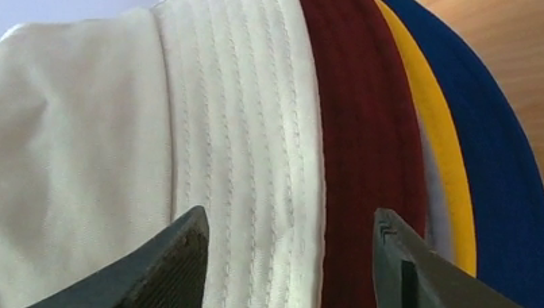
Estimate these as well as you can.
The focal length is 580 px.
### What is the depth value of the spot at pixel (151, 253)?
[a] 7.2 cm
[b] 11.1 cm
b

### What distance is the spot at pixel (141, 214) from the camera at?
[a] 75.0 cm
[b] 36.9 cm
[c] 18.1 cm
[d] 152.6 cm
c

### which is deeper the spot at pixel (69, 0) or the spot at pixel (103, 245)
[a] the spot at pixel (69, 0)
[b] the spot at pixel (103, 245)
a

